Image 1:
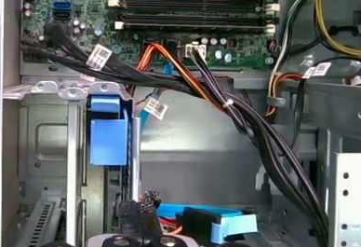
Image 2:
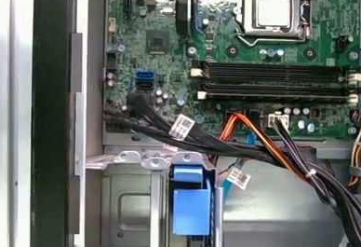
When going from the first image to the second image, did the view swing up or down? up
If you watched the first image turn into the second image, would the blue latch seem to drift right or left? right
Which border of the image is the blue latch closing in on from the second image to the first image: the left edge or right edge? left edge
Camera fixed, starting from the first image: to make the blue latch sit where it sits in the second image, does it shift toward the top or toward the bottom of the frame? toward the bottom
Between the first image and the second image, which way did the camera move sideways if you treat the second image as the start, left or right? right
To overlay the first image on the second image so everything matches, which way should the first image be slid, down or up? down
